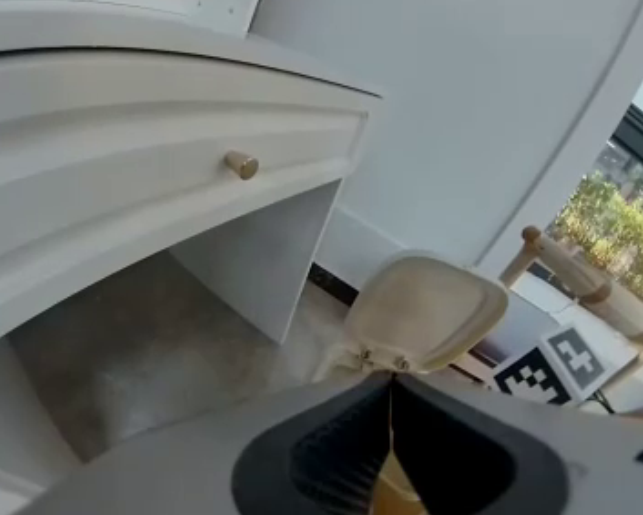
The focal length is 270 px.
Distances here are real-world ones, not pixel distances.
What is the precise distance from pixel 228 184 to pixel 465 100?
26.76 inches

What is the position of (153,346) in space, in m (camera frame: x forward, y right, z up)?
(0.734, -0.471, -0.248)

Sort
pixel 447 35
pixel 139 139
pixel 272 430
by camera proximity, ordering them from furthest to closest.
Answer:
pixel 447 35
pixel 139 139
pixel 272 430

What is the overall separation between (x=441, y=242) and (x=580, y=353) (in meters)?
0.660

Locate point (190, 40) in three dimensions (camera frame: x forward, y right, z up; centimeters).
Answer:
(12.8, -8.0, 11.8)

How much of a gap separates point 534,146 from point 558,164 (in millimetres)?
86

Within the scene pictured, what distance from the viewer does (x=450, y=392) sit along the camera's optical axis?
0.083 metres

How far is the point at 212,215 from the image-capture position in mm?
246

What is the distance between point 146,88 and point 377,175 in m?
0.747

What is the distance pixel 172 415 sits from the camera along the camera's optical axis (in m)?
0.625

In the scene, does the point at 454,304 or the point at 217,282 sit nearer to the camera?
the point at 454,304

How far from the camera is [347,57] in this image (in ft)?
2.314

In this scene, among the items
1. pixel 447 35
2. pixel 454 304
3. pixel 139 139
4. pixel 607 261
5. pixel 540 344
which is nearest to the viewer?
pixel 139 139

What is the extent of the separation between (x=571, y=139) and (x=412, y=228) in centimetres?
53.4

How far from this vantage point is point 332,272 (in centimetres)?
103.3

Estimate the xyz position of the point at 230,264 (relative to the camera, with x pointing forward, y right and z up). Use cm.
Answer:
(81.0, -26.4, -2.2)

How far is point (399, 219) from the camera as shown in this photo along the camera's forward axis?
82.7 centimetres

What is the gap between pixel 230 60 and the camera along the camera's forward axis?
15.9cm

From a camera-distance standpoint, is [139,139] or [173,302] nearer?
[139,139]

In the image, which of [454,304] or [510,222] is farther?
[510,222]

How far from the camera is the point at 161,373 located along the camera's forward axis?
2.261 feet

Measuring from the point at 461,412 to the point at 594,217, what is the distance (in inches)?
49.39

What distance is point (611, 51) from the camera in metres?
0.336
